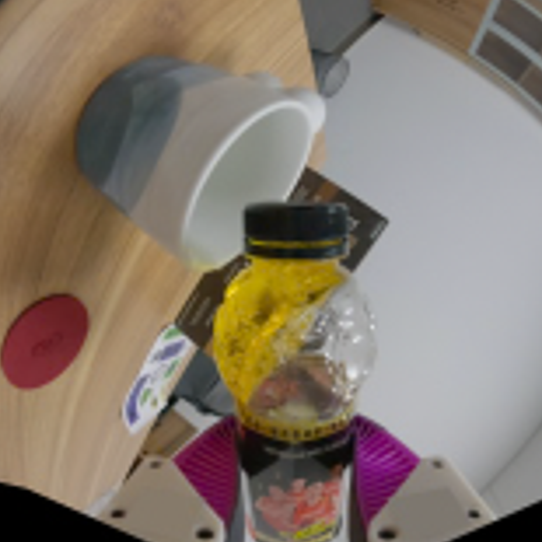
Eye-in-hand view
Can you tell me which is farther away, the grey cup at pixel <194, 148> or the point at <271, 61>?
the point at <271, 61>
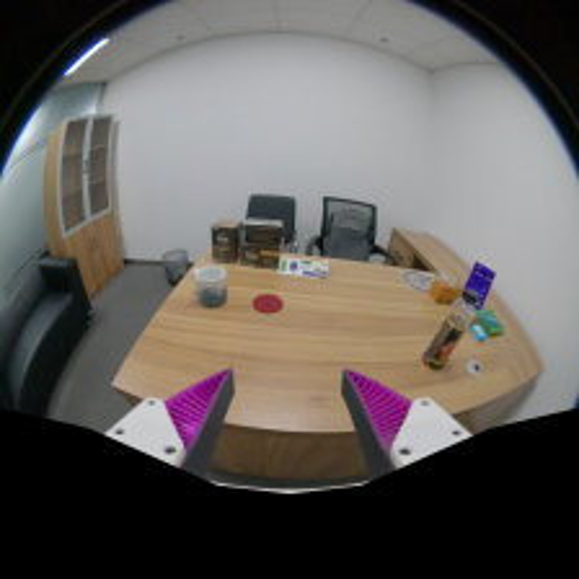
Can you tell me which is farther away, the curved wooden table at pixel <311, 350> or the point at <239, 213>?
the point at <239, 213>
